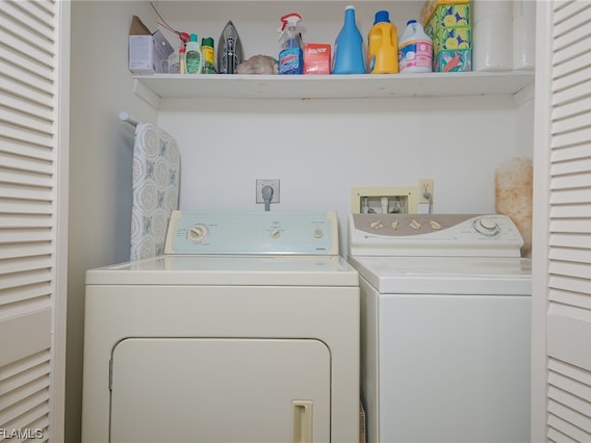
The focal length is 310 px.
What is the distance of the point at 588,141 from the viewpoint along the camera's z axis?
593 mm

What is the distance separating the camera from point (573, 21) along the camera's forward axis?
61 cm

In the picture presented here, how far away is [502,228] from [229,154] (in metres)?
1.34

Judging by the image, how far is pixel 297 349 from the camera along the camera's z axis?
2.79 feet

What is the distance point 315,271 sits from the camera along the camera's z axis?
2.88 feet

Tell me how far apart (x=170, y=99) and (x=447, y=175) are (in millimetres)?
1501

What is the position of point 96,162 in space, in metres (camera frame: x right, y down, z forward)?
(-0.74, -0.22, 1.18)

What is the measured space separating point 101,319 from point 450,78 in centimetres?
157

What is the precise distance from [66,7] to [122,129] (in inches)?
25.0

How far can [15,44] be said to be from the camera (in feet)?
2.18

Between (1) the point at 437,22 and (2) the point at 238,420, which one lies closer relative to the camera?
(2) the point at 238,420

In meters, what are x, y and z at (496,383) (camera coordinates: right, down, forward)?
(0.51, 0.41, 0.77)

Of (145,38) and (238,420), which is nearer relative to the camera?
(238,420)

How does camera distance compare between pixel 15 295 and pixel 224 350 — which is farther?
pixel 224 350

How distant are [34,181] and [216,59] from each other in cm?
109

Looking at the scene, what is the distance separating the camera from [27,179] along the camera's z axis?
694 millimetres

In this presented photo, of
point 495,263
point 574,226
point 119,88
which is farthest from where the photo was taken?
point 119,88

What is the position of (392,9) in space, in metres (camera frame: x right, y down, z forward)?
(0.50, -1.09, 1.58)

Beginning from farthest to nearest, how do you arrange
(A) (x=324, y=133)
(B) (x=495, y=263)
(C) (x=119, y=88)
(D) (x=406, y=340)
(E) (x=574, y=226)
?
(A) (x=324, y=133) → (C) (x=119, y=88) → (B) (x=495, y=263) → (D) (x=406, y=340) → (E) (x=574, y=226)

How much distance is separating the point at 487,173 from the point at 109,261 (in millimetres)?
1805

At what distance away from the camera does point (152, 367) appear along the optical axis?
2.82ft

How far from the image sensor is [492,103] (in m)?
1.55

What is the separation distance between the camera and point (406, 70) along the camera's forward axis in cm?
135
